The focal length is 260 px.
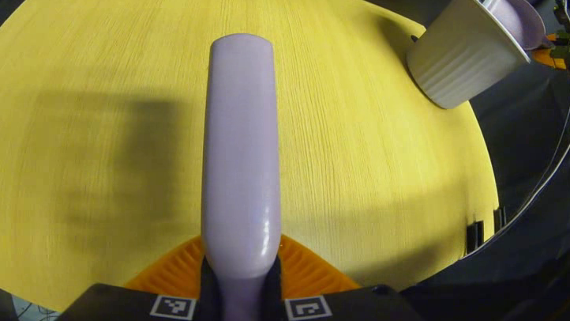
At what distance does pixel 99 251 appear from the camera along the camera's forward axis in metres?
0.186

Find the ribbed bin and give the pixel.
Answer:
(463, 53)

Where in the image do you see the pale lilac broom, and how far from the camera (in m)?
[241, 146], 0.118 m

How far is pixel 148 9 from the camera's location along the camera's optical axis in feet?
0.908

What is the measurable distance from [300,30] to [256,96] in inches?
12.96

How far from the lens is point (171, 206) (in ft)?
0.752

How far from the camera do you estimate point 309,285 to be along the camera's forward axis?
0.338 ft

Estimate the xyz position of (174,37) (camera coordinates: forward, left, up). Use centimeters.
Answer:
(28.1, 14.8, 18.8)

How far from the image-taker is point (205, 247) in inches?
4.42

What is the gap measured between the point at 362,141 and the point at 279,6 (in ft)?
1.009

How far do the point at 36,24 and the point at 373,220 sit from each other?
61.1 cm

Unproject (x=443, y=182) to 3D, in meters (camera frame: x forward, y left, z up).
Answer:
(0.404, -0.297, -0.058)

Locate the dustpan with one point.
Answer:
[519,16]

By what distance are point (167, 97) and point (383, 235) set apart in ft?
1.122

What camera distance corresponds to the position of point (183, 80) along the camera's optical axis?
26.9cm

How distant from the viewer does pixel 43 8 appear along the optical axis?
0.644ft

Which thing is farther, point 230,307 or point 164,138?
point 164,138

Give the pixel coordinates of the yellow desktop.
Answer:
(89, 146)

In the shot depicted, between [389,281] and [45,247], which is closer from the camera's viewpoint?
[45,247]

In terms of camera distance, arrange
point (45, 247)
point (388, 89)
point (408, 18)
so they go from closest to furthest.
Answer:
point (45, 247), point (388, 89), point (408, 18)

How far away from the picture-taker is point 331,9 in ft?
1.445
